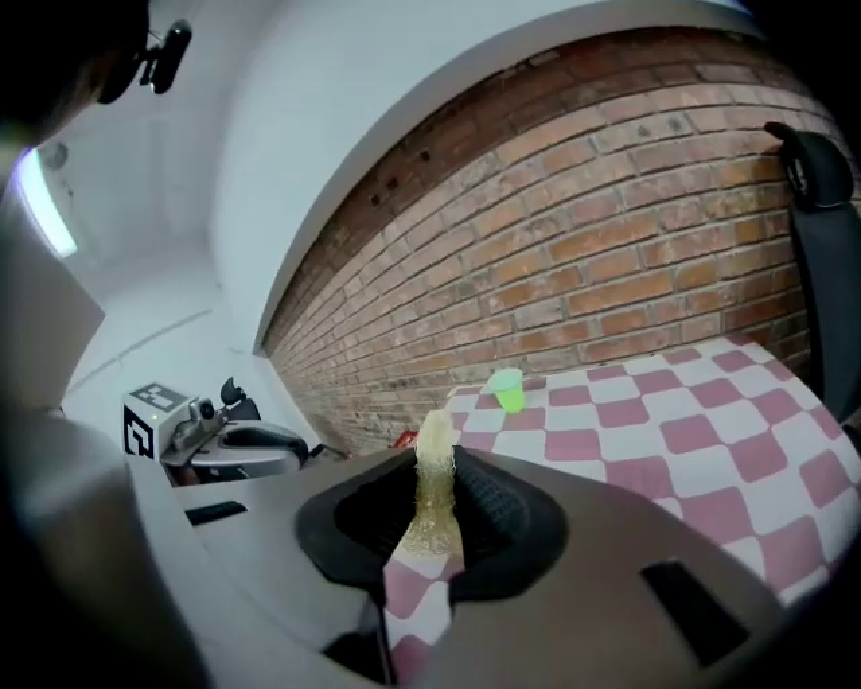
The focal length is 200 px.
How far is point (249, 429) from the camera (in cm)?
17.6
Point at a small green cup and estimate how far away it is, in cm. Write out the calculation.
Location: (506, 384)
Opposite edges: (504, 369), (507, 412)
Size in the image = √((507 − 504)² + (412 − 369)²) = 43 px
Actual size ≈ 9.6 cm
Depth = focal length × actual size ÷ size in the image = 200 × 9.6 ÷ 43 = 44.7 cm
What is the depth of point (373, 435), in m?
1.206
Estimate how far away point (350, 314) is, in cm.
80.8
